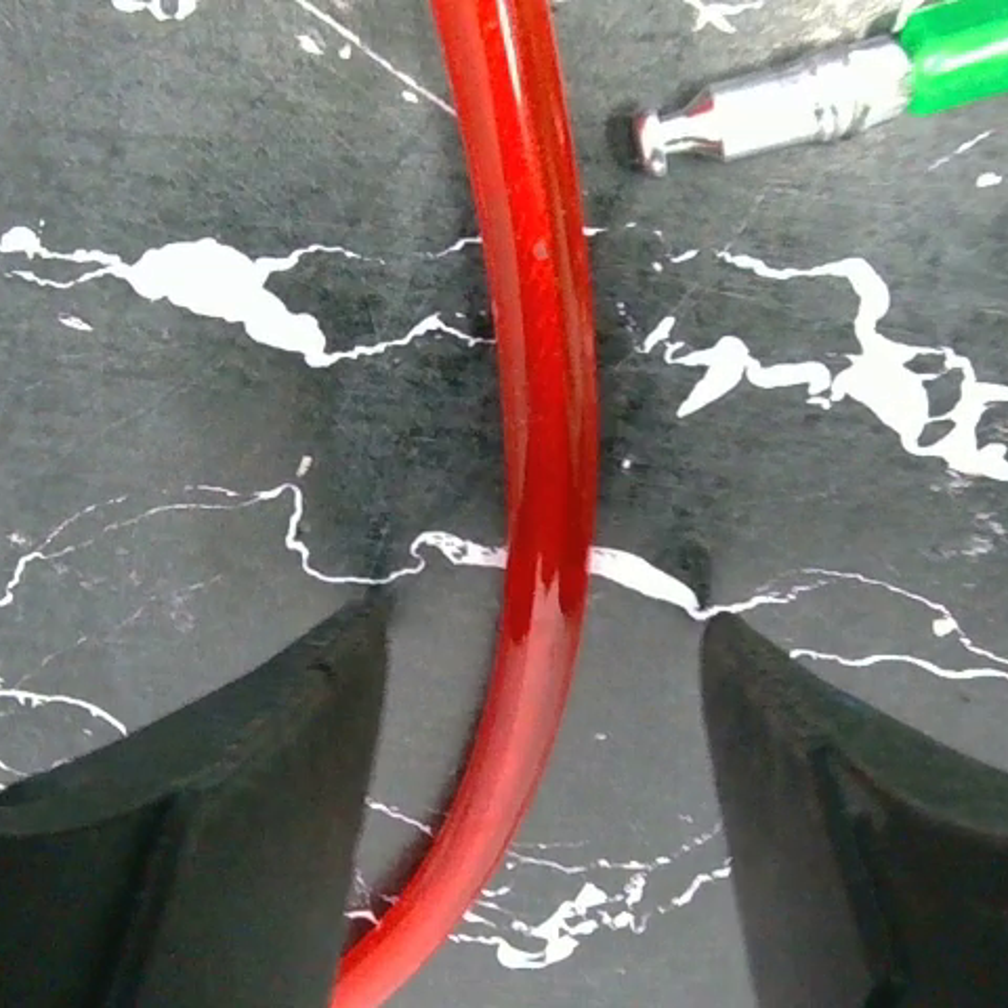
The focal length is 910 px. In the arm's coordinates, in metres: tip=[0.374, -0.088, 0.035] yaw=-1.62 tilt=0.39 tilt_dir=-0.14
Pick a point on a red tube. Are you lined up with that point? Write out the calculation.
Red tube: pixel (500, 51)
Spot straight below the gripper: (539, 613)
Error right in the image ~ -0.005 m
Error up in the image ~ 0.084 m
Image right, in the arm's axes = (cos(yaw), sin(yaw)) = (cos(-1.62), sin(-1.62)) = (-0.049, -0.999)
Image up, in the arm's axes = (-sin(yaw), cos(yaw)) = (0.999, -0.049)
Move = error right * image right + error up * image up = -0.005 * (-0.049, -0.999) + 0.084 * (0.999, -0.049) = (0.084, 0.001) m
Target = tip + move = (0.374, -0.088) + (0.084, 0.001) = (0.458, -0.087) m
Distance to move = sqrt(0.084**2 + 0.001**2) = 0.084 m
Lined up (within 0.02 m)? 0.084 >= 0.02, so no
